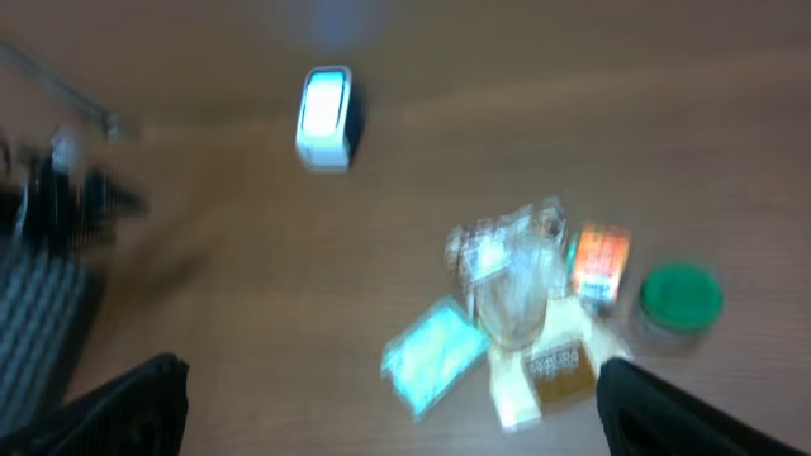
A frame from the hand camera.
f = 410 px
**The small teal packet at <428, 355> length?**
about 124 millimeters

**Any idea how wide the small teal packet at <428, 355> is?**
about 89 millimeters

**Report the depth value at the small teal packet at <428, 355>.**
about 511 millimeters

